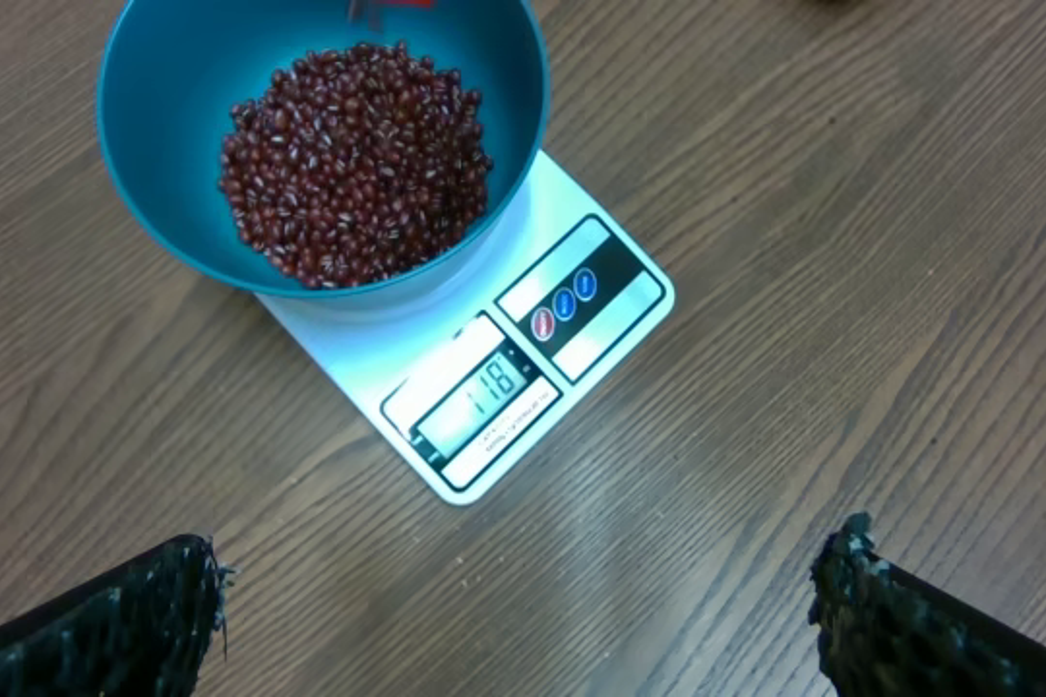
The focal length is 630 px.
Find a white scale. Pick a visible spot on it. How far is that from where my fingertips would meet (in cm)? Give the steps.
Where the fingertips would meet: at (518, 573), depth ≈ 9.5 cm
White scale: at (465, 366), depth ≈ 29.7 cm
Forward = object depth - fingertip depth = 29.7 - 9.5 = 20.2 cm
Right of the fingertips ≈ -2.7 cm
Down from the fingertips ≈ -2.6 cm
Total distance = sqrt(forward^2 + right^2 + down^2) = sqrt(20.2^2 + (-2.7)^2 + (-2.6)^2) = 20.5 cm
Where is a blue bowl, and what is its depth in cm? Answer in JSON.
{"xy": [194, 49], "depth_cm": 26.6}
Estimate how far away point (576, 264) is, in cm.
30.8
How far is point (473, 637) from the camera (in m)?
0.289
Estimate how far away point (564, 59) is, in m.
0.356
